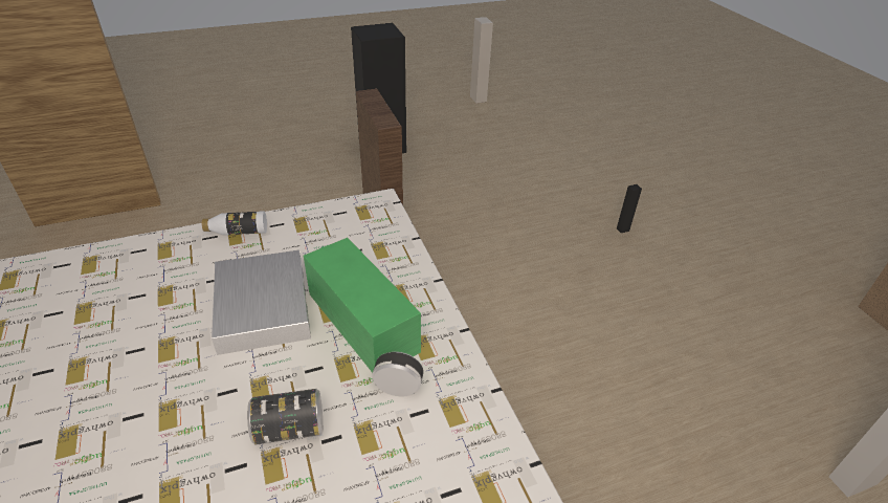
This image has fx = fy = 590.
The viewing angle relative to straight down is 50 degrees.
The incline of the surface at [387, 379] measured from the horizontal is 90 degrees.
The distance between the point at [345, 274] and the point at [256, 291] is 0.19 metres.
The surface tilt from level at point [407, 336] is 90 degrees.
